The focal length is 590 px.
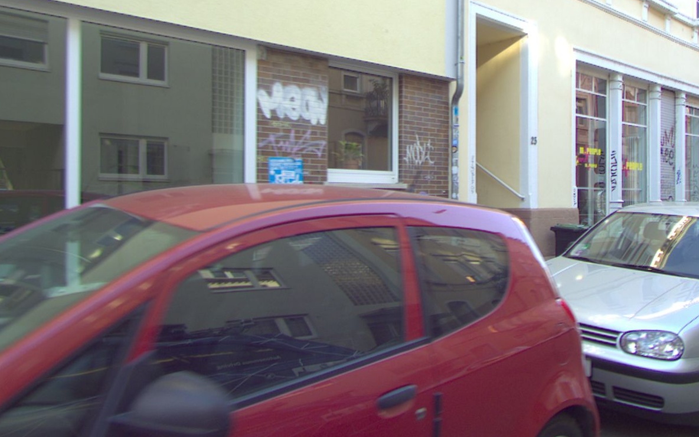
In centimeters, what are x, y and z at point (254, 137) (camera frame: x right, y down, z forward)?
(-96, -79, 601)

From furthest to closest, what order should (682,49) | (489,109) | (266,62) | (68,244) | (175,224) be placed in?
(682,49), (489,109), (266,62), (68,244), (175,224)

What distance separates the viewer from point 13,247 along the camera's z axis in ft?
7.14

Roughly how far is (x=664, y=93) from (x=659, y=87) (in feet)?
1.72

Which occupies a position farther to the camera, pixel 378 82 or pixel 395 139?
pixel 378 82

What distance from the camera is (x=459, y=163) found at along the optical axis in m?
7.69

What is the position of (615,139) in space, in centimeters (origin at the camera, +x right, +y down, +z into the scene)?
(503, -143, 1086)

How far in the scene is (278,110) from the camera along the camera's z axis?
6.11m

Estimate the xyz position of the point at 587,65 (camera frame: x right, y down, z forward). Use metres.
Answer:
(4.28, -2.65, 10.28)

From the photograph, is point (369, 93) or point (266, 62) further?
point (369, 93)

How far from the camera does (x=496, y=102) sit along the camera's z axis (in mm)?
9468

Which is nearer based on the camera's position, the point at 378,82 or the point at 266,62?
the point at 266,62

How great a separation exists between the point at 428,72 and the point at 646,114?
692cm

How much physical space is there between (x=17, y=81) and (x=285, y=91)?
5.83 m

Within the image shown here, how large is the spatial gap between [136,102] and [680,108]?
11170mm

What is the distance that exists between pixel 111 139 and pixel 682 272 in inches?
366

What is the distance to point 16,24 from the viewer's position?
642cm

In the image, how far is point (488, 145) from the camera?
9.65 m

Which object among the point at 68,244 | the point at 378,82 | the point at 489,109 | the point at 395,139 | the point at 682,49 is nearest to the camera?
the point at 68,244

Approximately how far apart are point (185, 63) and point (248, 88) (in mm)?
2877

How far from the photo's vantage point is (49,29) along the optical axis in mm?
6654

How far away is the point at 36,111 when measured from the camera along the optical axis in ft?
32.0

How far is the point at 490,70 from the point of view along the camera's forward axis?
9521 millimetres
